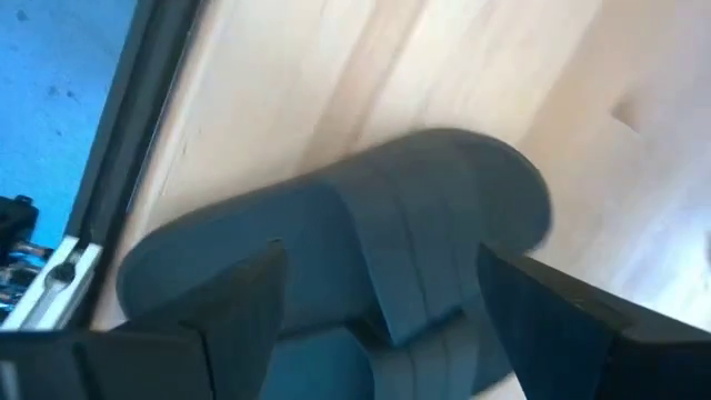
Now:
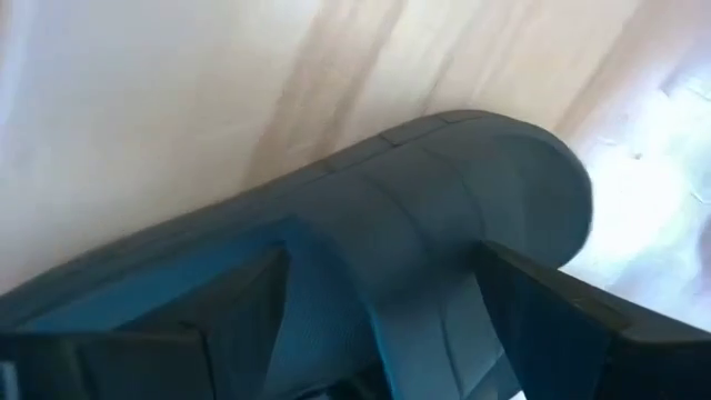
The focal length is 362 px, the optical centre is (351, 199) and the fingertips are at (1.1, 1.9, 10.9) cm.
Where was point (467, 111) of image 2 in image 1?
[444, 126]
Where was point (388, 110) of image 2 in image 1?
[390, 127]
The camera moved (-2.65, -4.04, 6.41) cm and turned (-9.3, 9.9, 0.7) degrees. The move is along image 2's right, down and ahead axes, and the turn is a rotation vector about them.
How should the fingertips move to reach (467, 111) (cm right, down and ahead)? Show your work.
Match in image 1: (444, 126)
Lens distortion: small
Without the rotation = (444, 126) rotated by (9.3, -9.9, -0.7) degrees = (381, 64)
Parallax in x = 381 − 467 = -86 px
Pixels from centre = 381 − 351 = 30 px
Depth = (focal length × move right − pixels from centre × move ahead) ÷ parallax = (362 × (-2.65) − 30 × 6.41) ÷ (-86) = (-959.3 − 192.3) ÷ (-86) = -1151.6 ÷ (-86) = 13.4 cm
Right of the camera = (x − centre x) × depth ÷ focal length = (467 − 351) × 13.4 ÷ 362 = 4.3 cm
Down from the camera = (y − centre y) × depth ÷ focal length = (111 − 199) × 13.4 ÷ 362 = -3.3 cm
Offset = (right, down, depth) − fingertips = (4.3, -3.3, 13.4) − (1.1, 1.9, 10.9) = (3.2, -5.2, 2.5) cm
If I closed now, would that point be between the fingertips? no
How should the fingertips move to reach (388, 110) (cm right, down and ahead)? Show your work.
Match in image 1: (390, 127)
Lens distortion: small
Without the rotation = (390, 127) rotated by (9.3, -9.9, -0.7) degrees = (326, 63)
Parallax in x = 326 − 388 = -62 px
Pixels from centre = 326 − 351 = -25 px
Depth = (focal length × move right − pixels from centre × move ahead) ÷ parallax = (362 × (-2.65) − (-25) × 6.41) ÷ (-62) = (-959.3 − (-160.25)) ÷ (-62) = -799.05 ÷ (-62) = 12.9 cm
Right of the camera = (x − centre x) × depth ÷ focal length = (388 − 351) × 12.9 ÷ 362 = 1.3 cm
Down from the camera = (y − centre y) × depth ÷ focal length = (110 − 199) × 12.9 ÷ 362 = -3.2 cm
Offset = (right, down, depth) − fingertips = (1.3, -3.2, 12.9) − (1.1, 1.9, 10.9) = (0.2, -5.1, 2.0) cm
If I closed now, would that point be between the fingertips? no
